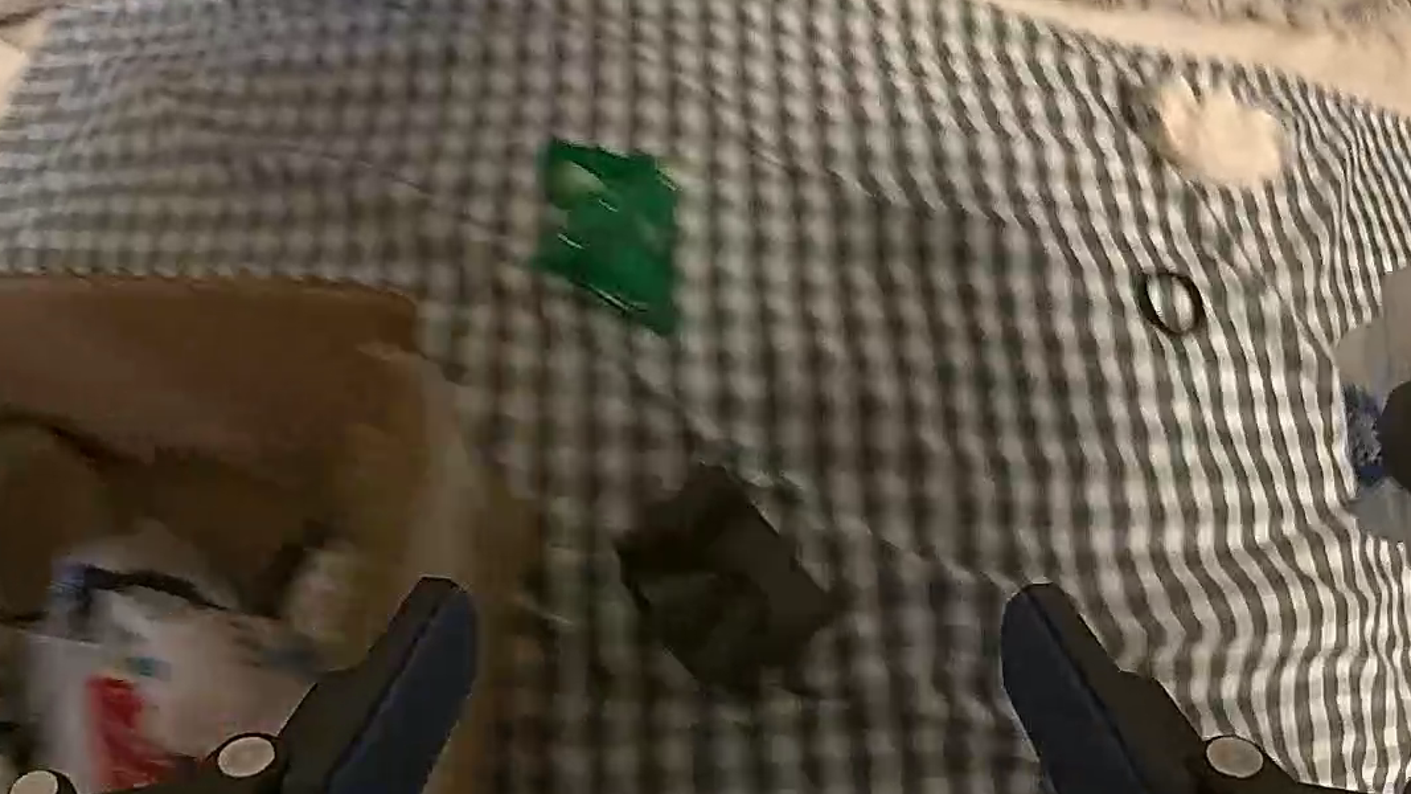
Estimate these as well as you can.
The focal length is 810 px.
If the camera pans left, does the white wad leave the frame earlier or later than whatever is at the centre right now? earlier
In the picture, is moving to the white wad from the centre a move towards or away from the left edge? away from
